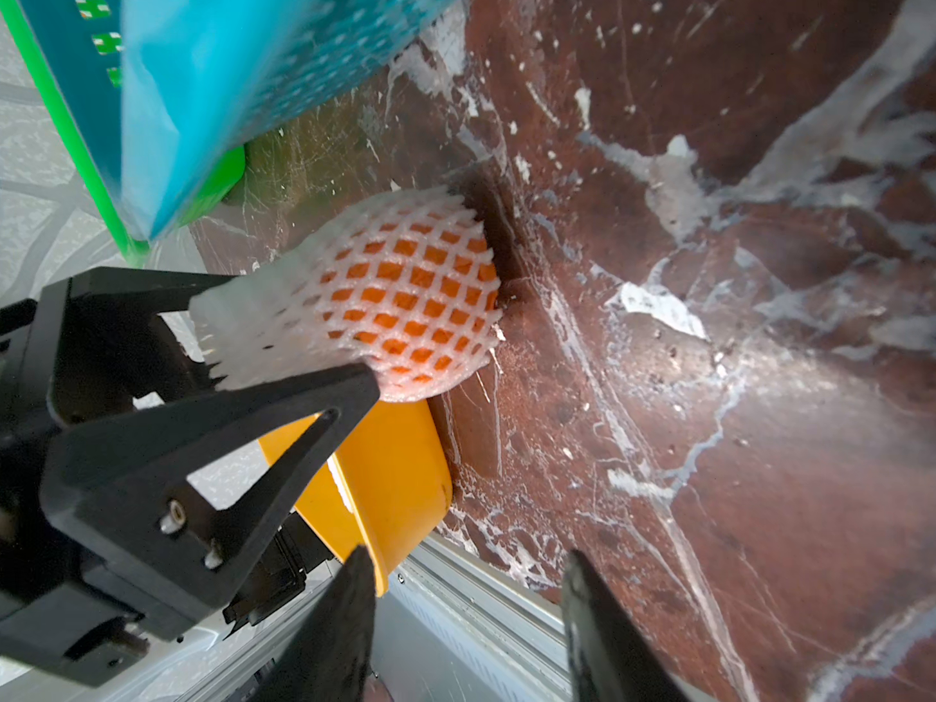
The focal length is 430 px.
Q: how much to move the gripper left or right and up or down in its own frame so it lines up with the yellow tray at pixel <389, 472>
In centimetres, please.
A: Left: 4.0 centimetres, down: 8.2 centimetres
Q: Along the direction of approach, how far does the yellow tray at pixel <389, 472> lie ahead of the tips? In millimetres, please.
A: About 108 millimetres
